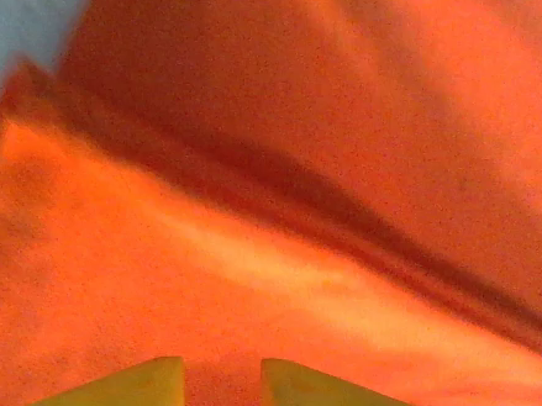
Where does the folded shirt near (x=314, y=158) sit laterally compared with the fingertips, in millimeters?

28mm to the right, more or less.

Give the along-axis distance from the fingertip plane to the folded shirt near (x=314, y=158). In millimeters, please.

71mm along the approach axis.

